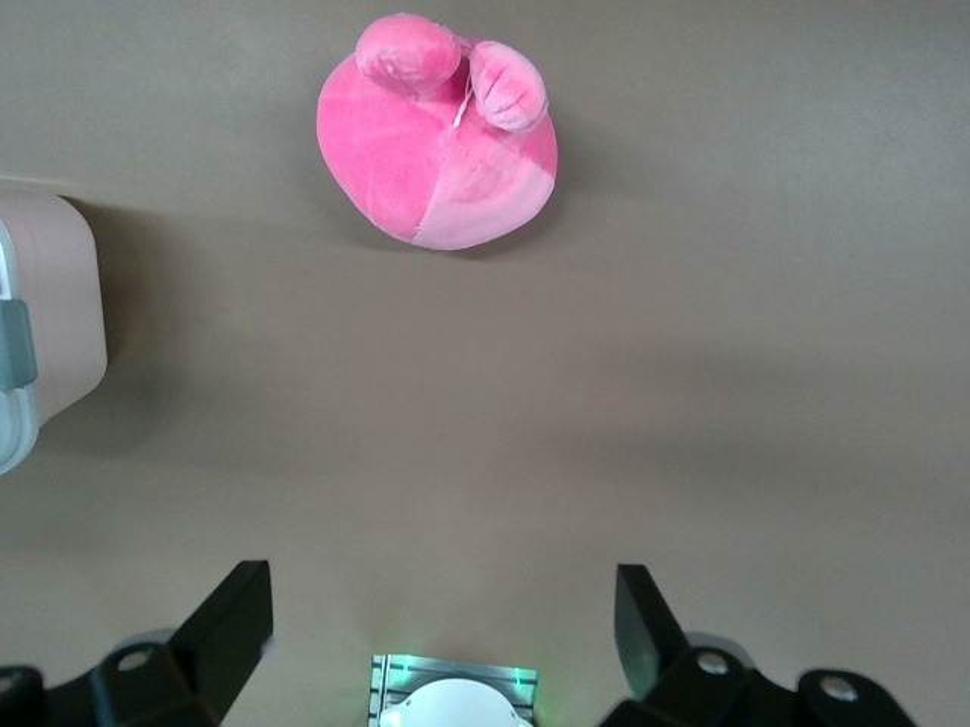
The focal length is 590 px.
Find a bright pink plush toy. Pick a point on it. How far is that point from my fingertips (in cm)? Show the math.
Where the fingertips would meet: at (450, 579), depth ≈ 16.4 cm
Bright pink plush toy: at (435, 132), depth ≈ 37.3 cm
Forward = object depth - fingertip depth = 37.3 - 16.4 = 20.9 cm
Right of the fingertips ≈ -2.3 cm
Down from the fingertips ≈ -20.9 cm
Distance = √(forward² + right² + down²) = √(20.9² + (-2.3)² + (-20.9)²) = 29.6 cm
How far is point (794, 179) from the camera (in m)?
0.522
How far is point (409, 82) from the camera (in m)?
0.338
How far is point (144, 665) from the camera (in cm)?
10.7
